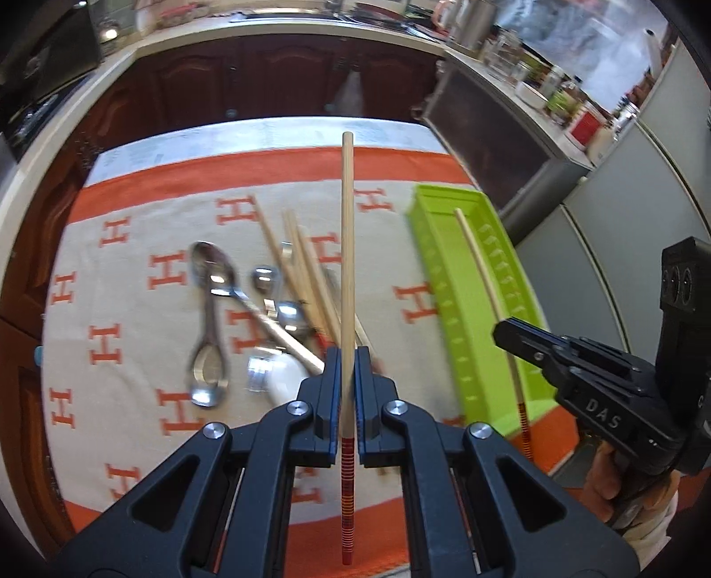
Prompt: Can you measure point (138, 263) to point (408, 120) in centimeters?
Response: 114 centimetres.

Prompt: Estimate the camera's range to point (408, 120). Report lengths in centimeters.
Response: 103 centimetres.

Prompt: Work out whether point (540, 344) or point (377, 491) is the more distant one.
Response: Point (377, 491).

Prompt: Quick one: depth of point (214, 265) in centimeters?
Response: 26 centimetres.

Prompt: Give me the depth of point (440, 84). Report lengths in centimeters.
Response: 82 centimetres.

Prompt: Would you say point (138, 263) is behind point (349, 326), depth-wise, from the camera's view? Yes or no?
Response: Yes.

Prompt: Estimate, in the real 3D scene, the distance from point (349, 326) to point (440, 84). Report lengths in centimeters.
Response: 110 centimetres.

